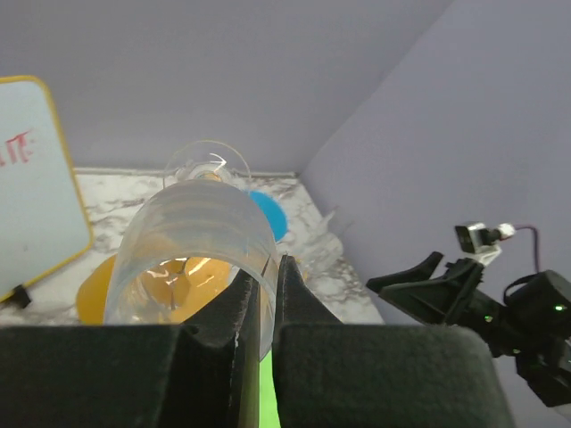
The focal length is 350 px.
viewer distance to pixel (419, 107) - 35.3 inches
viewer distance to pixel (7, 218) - 18.5 inches
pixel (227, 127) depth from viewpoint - 32.3 inches
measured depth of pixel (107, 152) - 28.1 inches
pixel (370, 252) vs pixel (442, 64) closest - pixel (442, 64)
